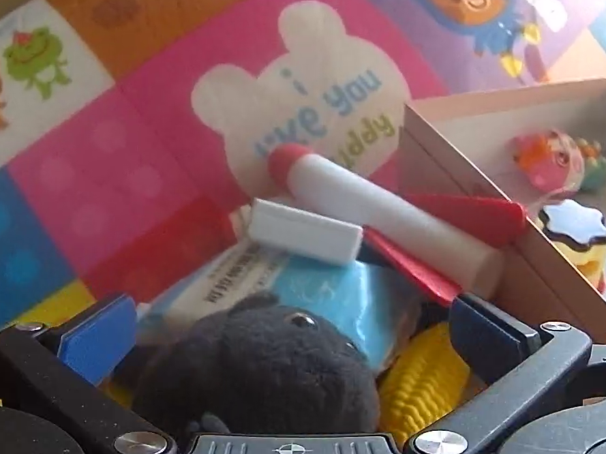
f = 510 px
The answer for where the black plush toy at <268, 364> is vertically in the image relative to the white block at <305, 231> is down.
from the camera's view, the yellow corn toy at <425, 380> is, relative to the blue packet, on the right.
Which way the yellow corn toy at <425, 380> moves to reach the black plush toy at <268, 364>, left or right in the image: left.
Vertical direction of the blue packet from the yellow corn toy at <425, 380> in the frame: up
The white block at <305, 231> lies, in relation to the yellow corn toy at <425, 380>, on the left side of it in the image.
